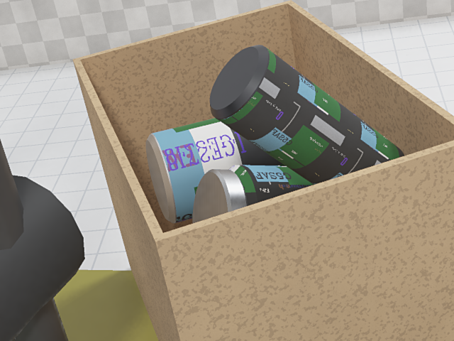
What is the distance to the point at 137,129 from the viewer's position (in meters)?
0.736

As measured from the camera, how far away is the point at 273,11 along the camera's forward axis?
2.381 ft

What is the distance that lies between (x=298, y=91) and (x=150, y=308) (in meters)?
0.271

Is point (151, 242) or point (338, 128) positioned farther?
point (338, 128)

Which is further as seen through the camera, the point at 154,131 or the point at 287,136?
the point at 154,131

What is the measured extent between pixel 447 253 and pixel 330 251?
0.271 ft

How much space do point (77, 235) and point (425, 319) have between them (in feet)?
0.750

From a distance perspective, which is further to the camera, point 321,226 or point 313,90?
point 313,90

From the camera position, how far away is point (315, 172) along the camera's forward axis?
52.2 cm

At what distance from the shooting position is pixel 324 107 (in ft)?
1.663

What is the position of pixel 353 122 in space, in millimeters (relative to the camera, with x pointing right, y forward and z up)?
(80, 522, 30)

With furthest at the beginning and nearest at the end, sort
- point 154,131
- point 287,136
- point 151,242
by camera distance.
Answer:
point 154,131
point 287,136
point 151,242

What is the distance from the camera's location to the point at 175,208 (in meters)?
0.633

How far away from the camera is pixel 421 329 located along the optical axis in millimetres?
535

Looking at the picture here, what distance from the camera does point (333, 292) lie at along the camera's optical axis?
19.55 inches

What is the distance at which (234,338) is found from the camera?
1.603 ft

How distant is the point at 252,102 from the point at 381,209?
0.323ft

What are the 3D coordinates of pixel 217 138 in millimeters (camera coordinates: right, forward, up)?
(-7, 638, 24)

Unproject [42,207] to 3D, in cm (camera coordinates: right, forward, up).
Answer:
(-10.8, 48.3, -2.1)

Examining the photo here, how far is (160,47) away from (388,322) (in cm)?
31.7

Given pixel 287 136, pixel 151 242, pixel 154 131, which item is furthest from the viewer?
pixel 154 131

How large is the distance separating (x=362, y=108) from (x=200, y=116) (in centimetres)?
17.6

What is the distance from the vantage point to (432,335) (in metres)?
0.541
